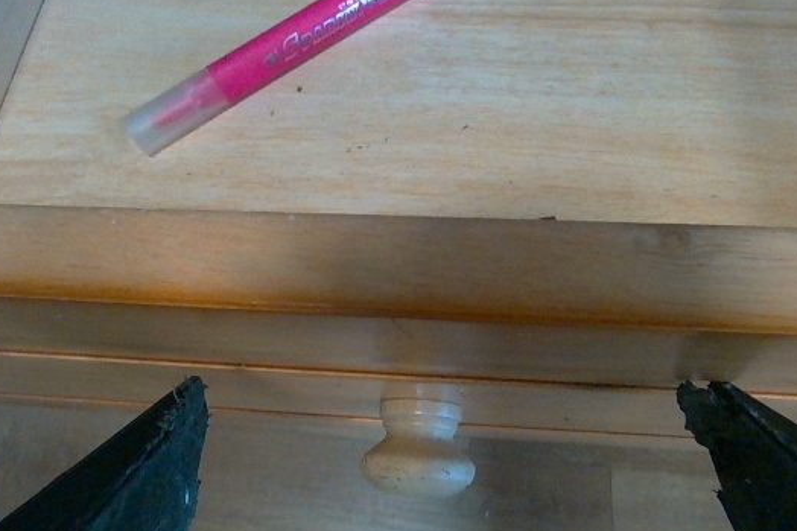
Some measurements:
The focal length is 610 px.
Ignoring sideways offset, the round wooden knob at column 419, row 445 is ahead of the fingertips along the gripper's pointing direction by 12 mm.
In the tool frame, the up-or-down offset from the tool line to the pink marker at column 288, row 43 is 27 mm up.
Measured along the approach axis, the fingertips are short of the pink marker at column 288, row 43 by 148 mm.
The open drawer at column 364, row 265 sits 32 mm from the gripper's fingertips.
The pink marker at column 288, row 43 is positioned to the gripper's left.
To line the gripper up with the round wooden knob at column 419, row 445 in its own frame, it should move 3 mm to the left and 26 mm down.
